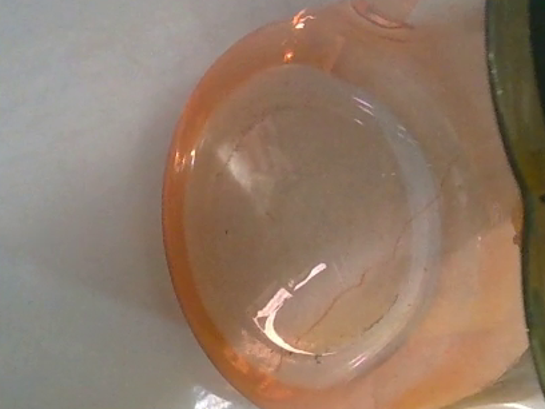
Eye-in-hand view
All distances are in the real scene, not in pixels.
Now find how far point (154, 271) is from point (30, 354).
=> around 30 millimeters
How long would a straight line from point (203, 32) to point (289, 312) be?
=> around 72 millimeters
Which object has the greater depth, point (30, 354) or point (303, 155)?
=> point (303, 155)
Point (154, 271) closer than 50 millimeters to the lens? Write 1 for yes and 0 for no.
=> 0
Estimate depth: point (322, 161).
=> around 144 millimeters
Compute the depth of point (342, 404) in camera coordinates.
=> around 132 millimeters
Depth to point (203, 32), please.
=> around 132 millimeters
